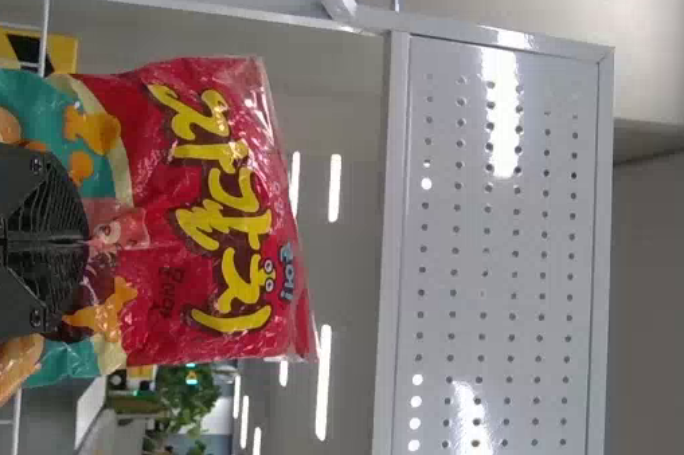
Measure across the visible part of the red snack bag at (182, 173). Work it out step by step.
True size: about 15.0 cm
Endpoints: (178, 60), (191, 362)
Size in the image = sqrt((191 - 178)^2 + (362 - 60)^2) = 302 px
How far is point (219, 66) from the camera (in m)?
0.28
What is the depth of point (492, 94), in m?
0.40
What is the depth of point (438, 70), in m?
0.40
